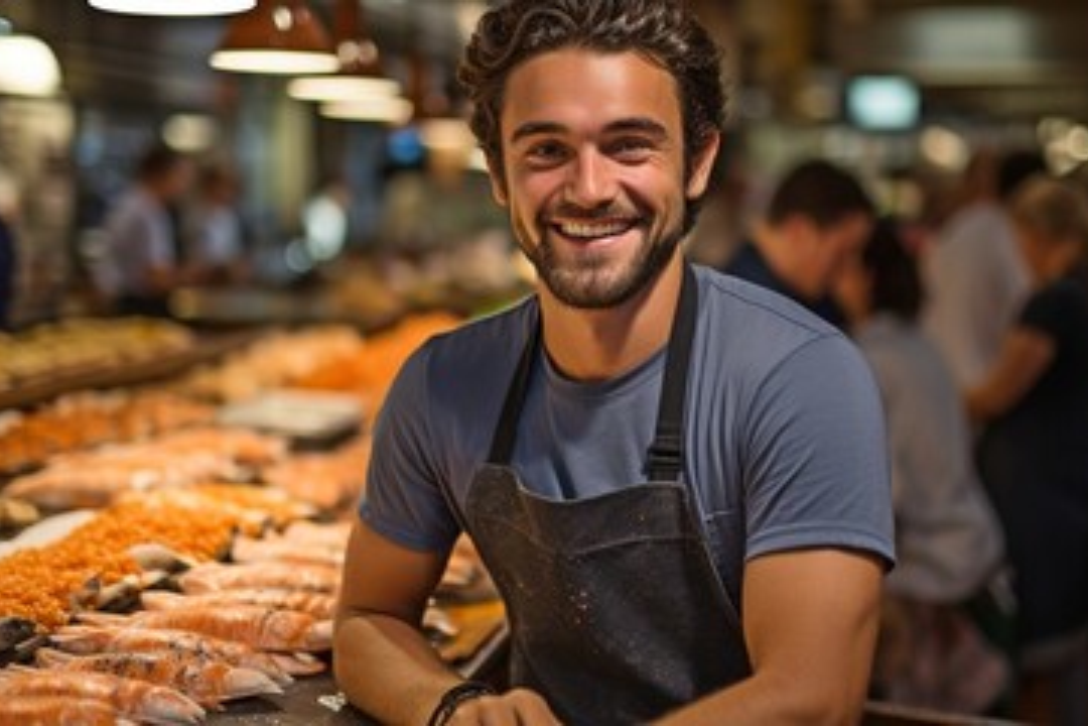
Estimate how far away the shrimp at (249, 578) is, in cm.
292.8
